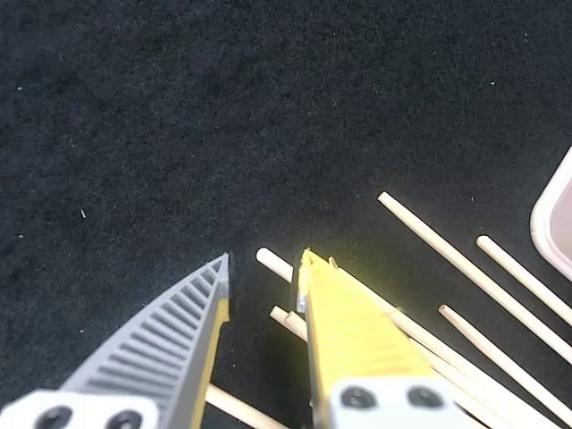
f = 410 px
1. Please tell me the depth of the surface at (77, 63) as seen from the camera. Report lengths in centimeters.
The depth is 17 cm.
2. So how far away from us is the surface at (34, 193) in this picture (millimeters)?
It's about 160 mm away.
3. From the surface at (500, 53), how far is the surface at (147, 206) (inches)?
Around 7 in.
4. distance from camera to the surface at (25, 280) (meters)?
The surface at (25, 280) sits about 0.15 m away.
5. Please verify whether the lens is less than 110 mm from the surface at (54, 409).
Yes
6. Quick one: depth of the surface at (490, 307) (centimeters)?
Approximately 18 cm.
